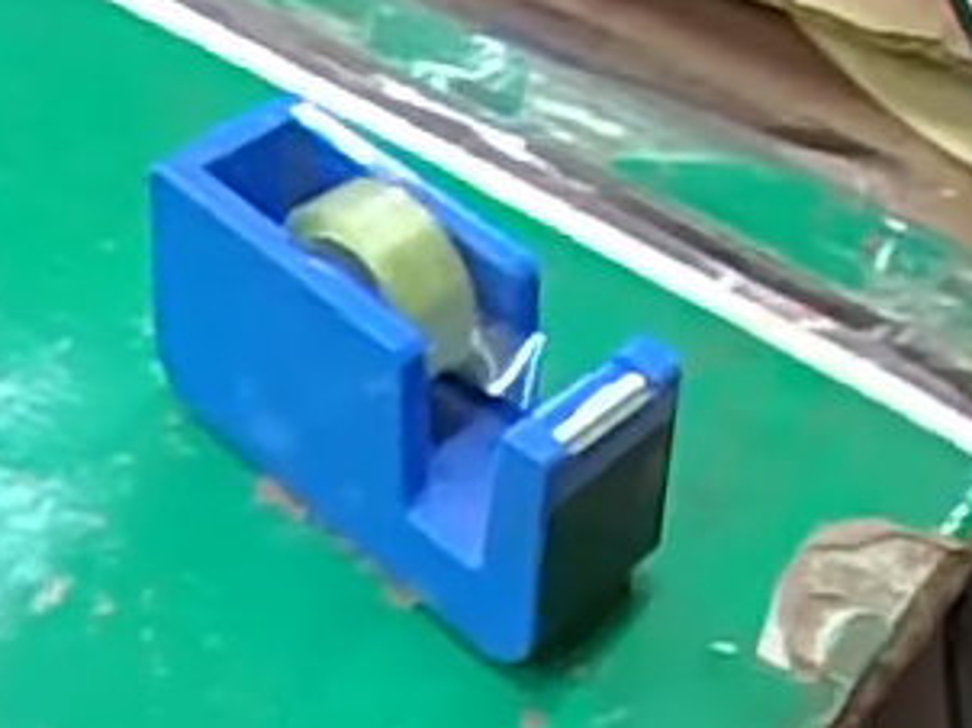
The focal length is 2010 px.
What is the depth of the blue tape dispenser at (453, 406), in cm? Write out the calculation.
Edges: (158, 164), (642, 566)
Actual size ≈ 14.8 cm
Size in pixels = √((642 − 158)² + (566 − 164)²) = 629 px
Depth = focal length × actual size ÷ size in pixels = 2010 × 14.8 ÷ 629 = 47.3 cm
